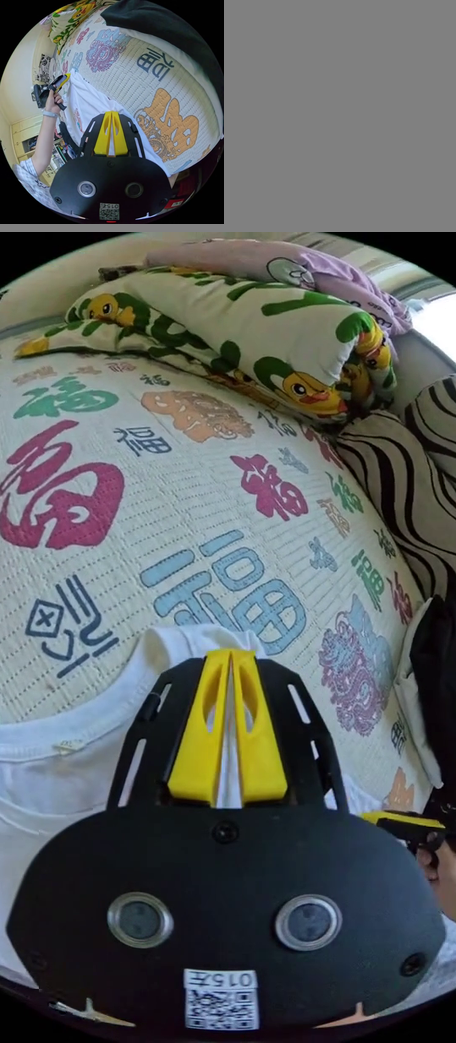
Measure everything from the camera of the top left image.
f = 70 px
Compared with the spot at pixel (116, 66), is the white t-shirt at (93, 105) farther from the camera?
yes

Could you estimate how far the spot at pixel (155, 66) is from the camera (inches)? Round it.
3 in

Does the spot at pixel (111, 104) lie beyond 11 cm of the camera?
yes

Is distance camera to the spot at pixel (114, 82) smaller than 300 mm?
yes

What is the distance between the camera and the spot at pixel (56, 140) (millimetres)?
1502 mm

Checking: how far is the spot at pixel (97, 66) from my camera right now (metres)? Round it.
0.15 m

